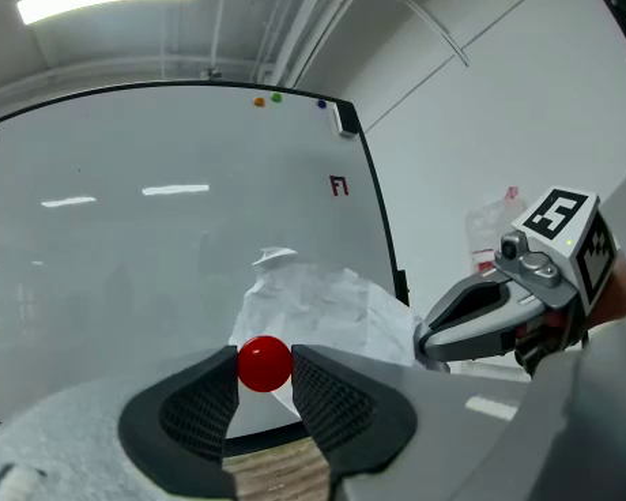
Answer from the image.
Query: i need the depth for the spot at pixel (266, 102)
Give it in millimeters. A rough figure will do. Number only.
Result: 494
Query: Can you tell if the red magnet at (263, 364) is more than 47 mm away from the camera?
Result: Yes.
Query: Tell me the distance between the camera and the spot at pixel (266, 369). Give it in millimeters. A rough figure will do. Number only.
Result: 98
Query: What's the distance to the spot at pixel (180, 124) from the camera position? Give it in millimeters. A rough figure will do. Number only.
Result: 375
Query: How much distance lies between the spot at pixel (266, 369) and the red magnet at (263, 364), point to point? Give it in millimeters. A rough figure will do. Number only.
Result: 4
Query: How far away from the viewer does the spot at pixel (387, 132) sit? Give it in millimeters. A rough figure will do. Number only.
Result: 1364
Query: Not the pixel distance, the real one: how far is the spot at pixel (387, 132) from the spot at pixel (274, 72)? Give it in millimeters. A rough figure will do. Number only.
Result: 1137
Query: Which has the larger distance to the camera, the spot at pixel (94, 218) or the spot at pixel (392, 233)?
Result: spot at pixel (392, 233)
